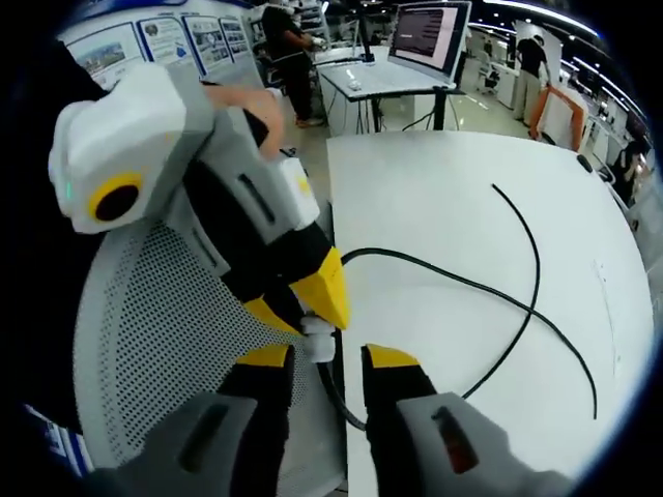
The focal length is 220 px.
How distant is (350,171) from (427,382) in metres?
0.400

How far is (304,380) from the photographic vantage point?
0.746 ft

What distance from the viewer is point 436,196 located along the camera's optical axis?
345mm

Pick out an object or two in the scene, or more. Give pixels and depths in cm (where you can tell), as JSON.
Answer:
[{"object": "gland", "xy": [316, 338], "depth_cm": 12.2}, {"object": "black cable", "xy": [490, 289]}]

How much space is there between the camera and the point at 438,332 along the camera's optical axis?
230 millimetres

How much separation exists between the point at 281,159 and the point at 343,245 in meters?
0.236

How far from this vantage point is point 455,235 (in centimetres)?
29.8

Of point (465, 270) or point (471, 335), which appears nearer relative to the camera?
point (471, 335)

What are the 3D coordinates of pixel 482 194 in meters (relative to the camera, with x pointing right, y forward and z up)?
(0.285, 0.335, 0.107)

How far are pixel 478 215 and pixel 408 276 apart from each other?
178mm

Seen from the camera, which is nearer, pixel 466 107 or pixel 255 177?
pixel 255 177

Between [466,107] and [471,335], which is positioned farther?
[466,107]

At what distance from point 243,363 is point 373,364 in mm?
56

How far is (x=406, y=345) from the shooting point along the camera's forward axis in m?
0.230

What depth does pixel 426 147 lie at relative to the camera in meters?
0.429

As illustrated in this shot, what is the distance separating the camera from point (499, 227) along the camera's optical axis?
0.291 meters

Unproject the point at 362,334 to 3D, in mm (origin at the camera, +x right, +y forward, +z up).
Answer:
(36, 246, -101)

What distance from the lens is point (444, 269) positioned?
0.273 meters
